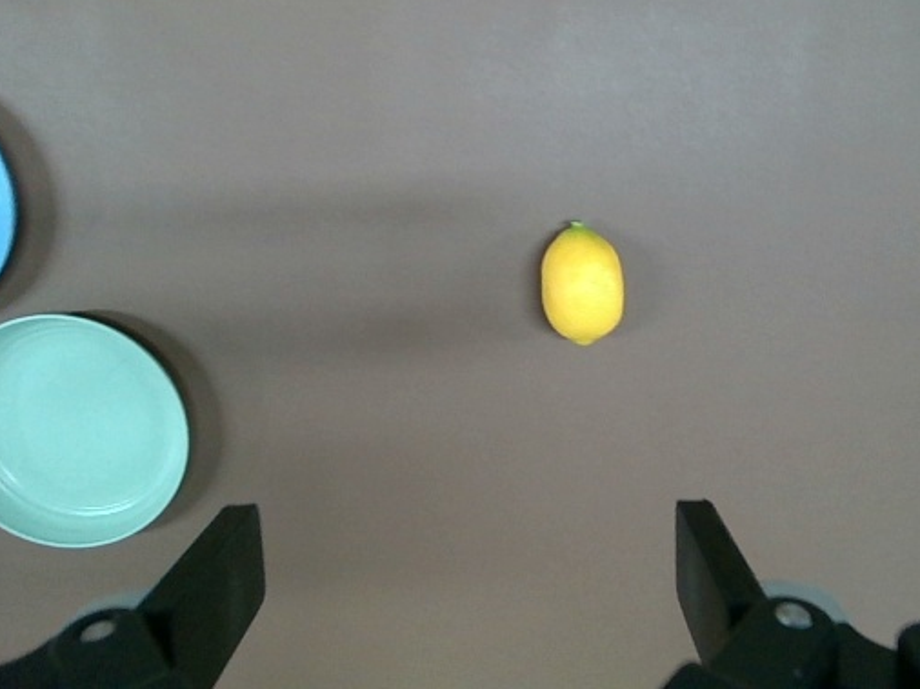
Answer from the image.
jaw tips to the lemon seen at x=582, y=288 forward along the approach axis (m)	0.35
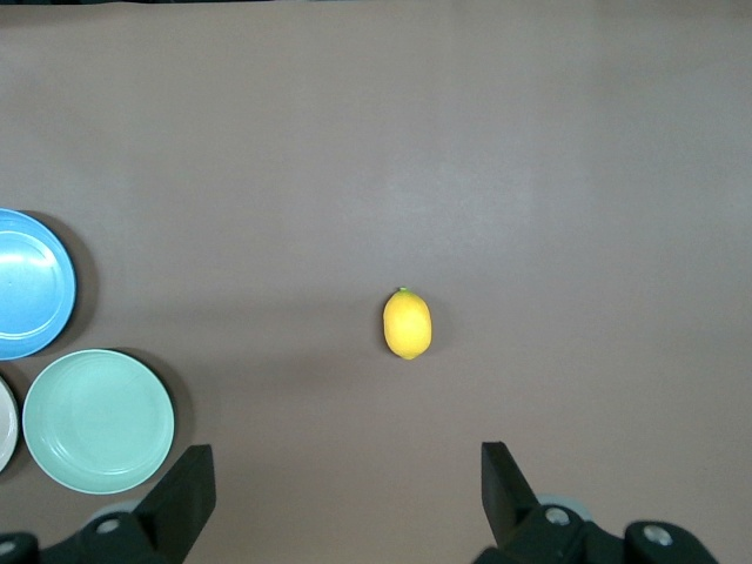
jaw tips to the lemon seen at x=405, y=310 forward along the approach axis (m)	0.41
